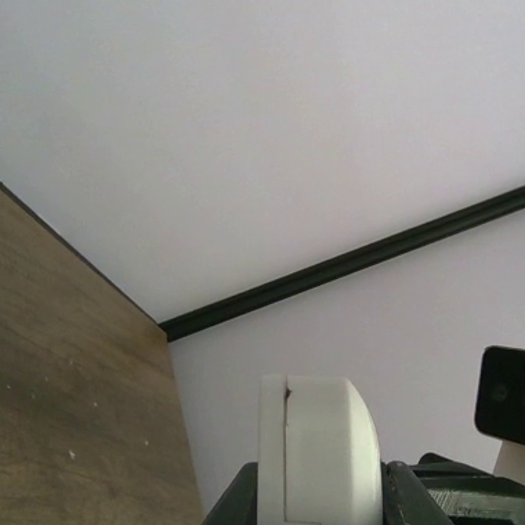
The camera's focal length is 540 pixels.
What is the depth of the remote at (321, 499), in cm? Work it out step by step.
Real span: about 1.8 cm
Edges: (257, 499), (382, 499)
Apparent span = 382 - 257 = 125 px
Depth = focal length * real span / apparent span = 540 * 1.8 / 125 = 7.8 cm
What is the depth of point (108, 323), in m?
0.704
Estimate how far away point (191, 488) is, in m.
0.764
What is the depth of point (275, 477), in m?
0.076
